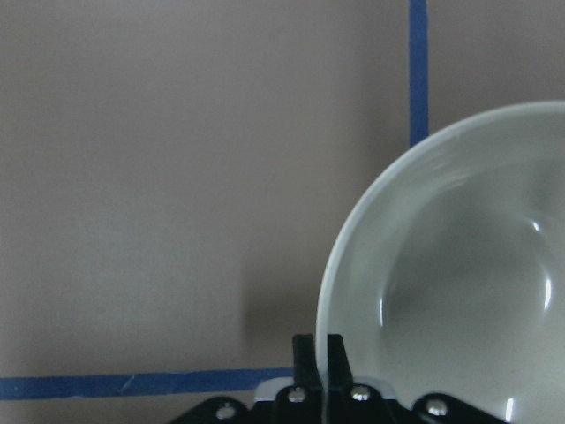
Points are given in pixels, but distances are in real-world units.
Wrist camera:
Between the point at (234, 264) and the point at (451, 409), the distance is 11.4 cm.
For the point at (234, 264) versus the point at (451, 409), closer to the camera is the point at (451, 409).
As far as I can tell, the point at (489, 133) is 20.2 cm from the camera.
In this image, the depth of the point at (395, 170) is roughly 20.2 cm.
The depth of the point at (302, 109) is 19.8 cm.
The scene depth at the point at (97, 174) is 18.9 cm.
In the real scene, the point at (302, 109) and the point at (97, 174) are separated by 10.1 cm, point to point.
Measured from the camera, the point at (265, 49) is 19.7 cm away.
